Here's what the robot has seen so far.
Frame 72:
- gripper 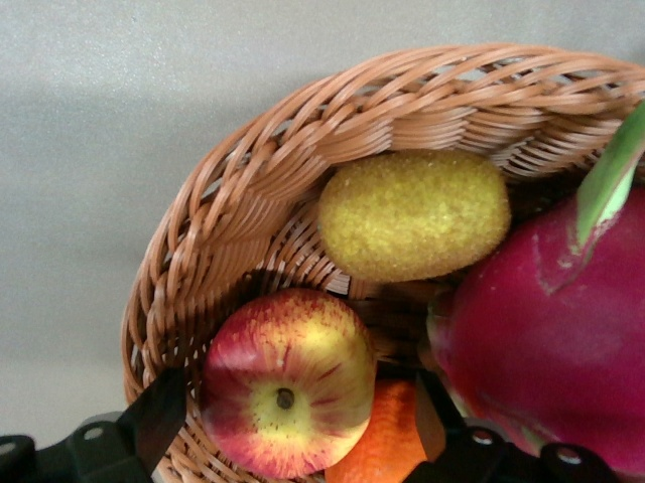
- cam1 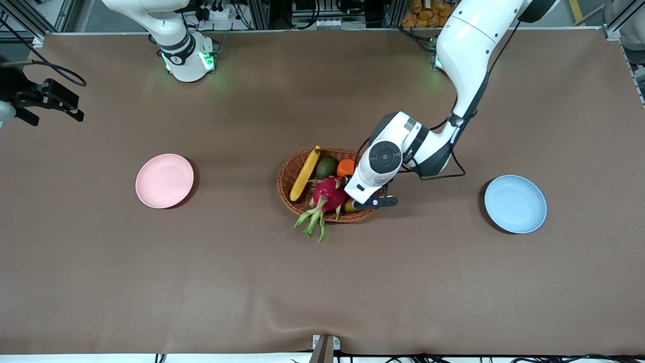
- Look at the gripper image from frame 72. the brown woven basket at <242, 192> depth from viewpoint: 11.8 centimetres.
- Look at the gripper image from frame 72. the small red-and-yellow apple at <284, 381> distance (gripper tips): 3.1 centimetres.
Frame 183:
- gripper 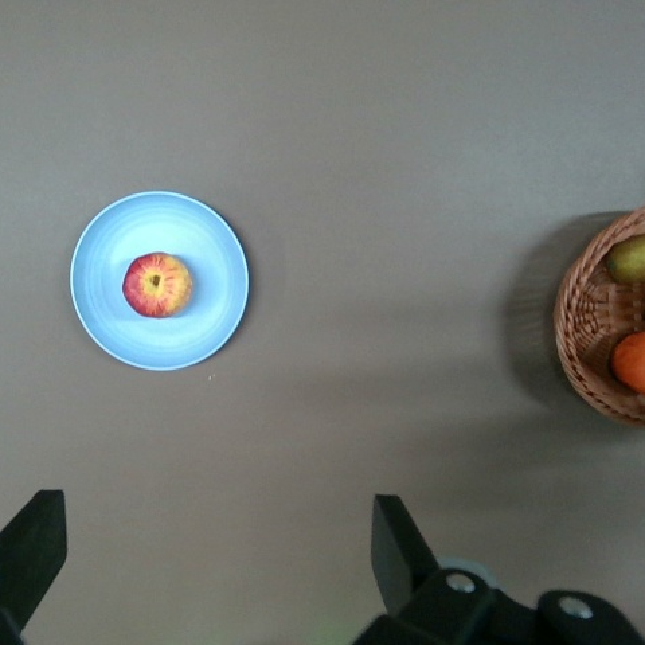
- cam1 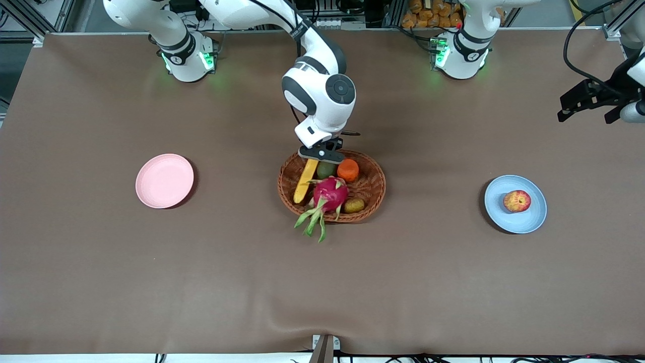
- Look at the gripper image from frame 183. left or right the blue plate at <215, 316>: Left.
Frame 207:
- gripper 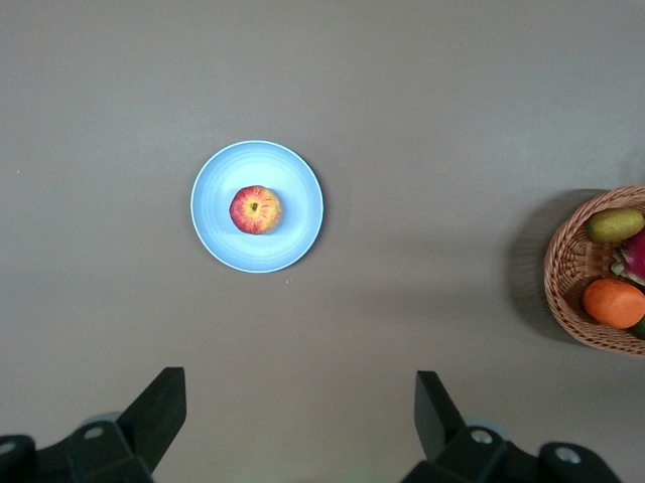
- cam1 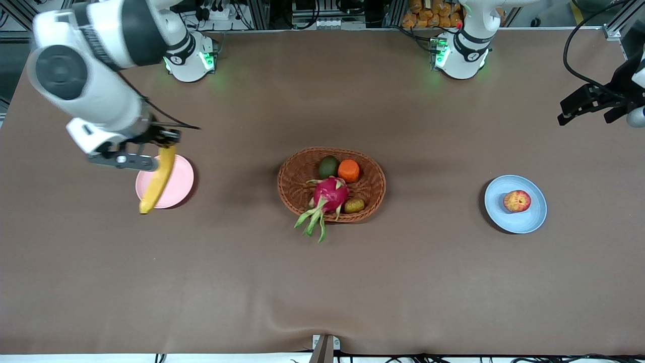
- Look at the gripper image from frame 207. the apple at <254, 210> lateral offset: Left: 9.0 centimetres.
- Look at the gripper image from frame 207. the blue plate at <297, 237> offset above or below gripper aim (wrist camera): Up: 3.7 centimetres.
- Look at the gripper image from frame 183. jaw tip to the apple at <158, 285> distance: 40.2 centimetres.
